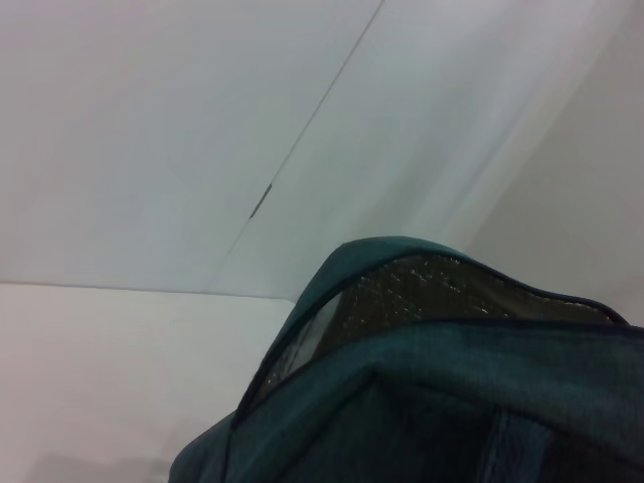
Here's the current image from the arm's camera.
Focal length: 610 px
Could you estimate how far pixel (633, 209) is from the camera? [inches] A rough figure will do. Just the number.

59

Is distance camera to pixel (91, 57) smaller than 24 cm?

no

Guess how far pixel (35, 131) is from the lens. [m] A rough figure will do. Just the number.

0.40

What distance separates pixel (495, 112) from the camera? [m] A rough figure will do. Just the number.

1.14

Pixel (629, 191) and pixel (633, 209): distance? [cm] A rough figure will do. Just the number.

5

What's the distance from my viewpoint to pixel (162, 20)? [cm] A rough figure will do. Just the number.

42

